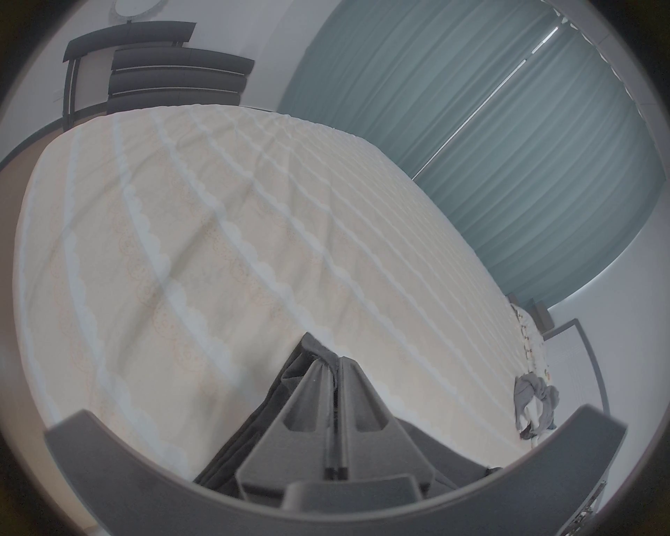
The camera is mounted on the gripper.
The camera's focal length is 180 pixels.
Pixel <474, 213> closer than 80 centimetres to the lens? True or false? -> false
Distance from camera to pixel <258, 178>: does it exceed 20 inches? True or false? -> false
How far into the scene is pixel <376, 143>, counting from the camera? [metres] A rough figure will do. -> 1.31
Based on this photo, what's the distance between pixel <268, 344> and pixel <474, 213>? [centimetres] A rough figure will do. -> 159
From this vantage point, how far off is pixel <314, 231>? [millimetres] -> 231
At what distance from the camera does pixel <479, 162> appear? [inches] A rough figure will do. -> 38
